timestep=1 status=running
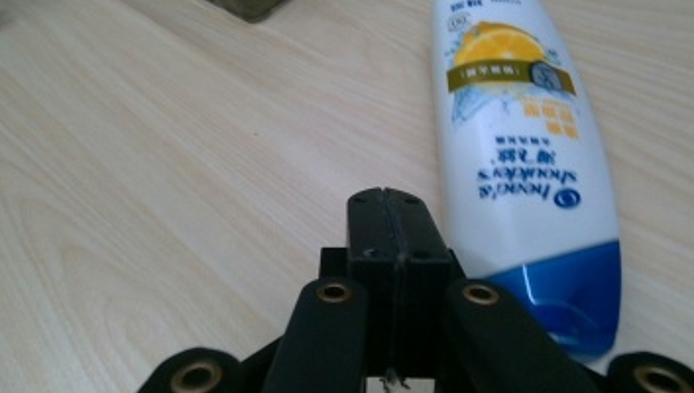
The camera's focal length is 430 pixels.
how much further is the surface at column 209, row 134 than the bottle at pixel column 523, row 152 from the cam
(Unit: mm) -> ~68 millimetres
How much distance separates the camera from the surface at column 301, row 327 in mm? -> ~62 millimetres
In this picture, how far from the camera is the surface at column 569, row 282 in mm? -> ~127 millimetres
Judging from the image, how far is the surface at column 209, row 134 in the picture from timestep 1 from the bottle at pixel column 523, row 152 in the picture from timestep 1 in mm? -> ~149 millimetres
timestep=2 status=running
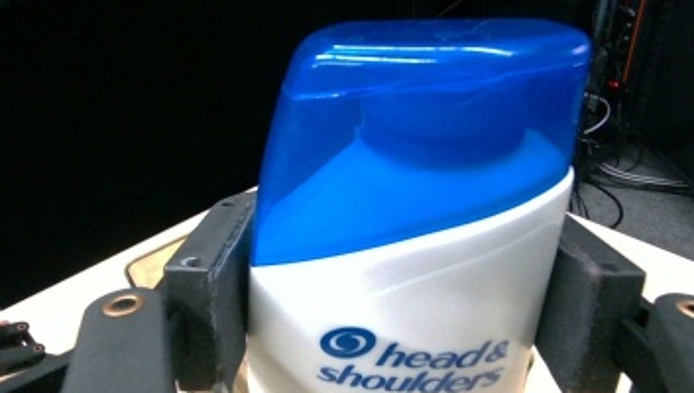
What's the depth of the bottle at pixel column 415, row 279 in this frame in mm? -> ~67 millimetres
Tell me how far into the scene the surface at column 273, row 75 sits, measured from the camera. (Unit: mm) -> ~1069 millimetres
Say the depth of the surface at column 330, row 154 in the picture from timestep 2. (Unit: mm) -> ~65 millimetres
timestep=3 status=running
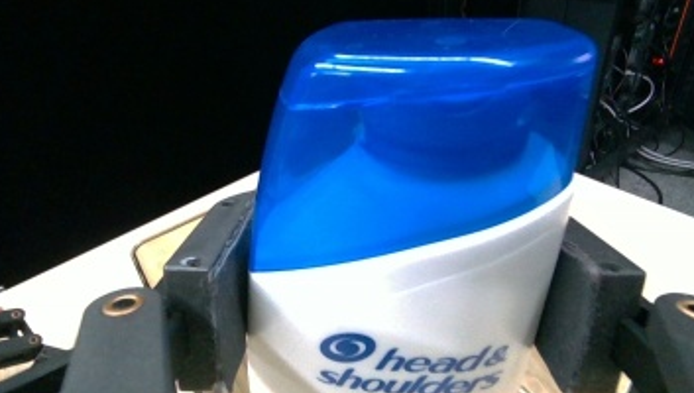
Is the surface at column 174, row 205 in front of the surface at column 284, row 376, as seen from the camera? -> No
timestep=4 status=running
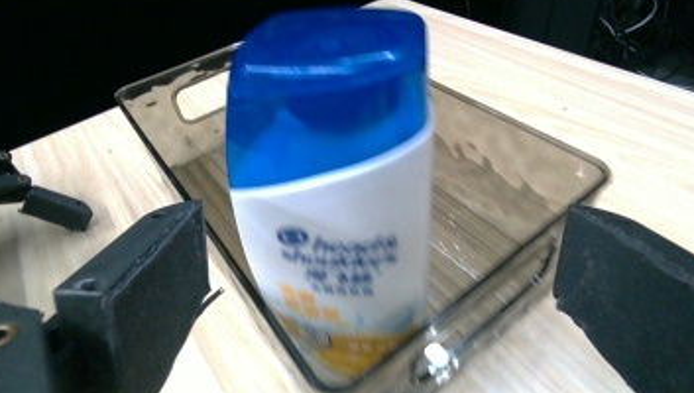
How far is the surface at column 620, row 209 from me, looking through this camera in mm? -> ~270 millimetres
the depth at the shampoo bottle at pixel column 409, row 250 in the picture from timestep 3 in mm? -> ~67 millimetres
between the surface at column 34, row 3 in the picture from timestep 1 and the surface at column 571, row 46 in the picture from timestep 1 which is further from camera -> The surface at column 34, row 3 in the picture from timestep 1
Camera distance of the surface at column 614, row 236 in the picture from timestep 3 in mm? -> ~346 millimetres
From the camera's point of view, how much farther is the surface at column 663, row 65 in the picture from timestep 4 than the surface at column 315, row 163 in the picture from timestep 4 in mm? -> ~1423 millimetres
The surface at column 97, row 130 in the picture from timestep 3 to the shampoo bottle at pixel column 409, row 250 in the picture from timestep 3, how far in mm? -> ~925 millimetres
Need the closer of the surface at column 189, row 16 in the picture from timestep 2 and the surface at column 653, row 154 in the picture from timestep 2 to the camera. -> The surface at column 189, row 16 in the picture from timestep 2
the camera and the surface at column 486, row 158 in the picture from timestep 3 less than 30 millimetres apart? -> No
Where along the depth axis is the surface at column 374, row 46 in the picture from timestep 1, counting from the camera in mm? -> ~238 millimetres
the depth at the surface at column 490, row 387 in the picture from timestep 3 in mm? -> ~80 millimetres
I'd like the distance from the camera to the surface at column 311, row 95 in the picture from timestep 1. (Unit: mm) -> ~223 millimetres
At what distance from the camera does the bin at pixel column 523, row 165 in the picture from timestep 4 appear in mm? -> ~239 millimetres
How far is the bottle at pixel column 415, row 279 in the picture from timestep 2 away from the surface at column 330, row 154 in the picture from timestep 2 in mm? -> ~24 millimetres
